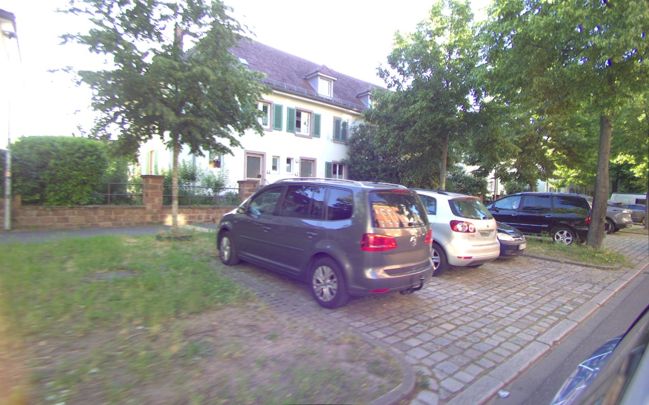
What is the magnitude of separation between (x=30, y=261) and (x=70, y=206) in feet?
16.3

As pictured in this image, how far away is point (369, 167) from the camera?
18885 millimetres

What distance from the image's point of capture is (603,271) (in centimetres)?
725

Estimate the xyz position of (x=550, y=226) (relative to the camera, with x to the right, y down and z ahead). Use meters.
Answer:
(7.72, 0.92, 11.26)

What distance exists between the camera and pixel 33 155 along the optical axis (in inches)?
347

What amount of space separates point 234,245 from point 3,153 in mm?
6600

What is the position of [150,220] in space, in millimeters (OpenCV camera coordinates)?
(-5359, 675, 10578)

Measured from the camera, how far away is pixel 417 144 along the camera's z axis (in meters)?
16.9

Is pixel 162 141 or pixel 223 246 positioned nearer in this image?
pixel 223 246

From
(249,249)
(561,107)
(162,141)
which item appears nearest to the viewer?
(249,249)

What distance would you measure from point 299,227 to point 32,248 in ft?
16.8

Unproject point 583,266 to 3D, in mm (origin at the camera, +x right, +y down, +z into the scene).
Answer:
(6040, 1500, 7699)

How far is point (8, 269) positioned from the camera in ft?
15.8

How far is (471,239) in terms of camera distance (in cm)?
606

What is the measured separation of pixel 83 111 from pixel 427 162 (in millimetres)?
14360

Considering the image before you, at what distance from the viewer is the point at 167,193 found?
11.9 m

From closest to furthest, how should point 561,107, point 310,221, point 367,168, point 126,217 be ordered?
point 310,221, point 126,217, point 561,107, point 367,168

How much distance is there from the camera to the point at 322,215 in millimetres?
4574

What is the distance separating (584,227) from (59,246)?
14.0 m

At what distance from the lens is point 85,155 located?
978 cm

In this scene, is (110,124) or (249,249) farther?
(110,124)

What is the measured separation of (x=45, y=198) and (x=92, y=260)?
223 inches

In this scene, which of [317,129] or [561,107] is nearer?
[561,107]
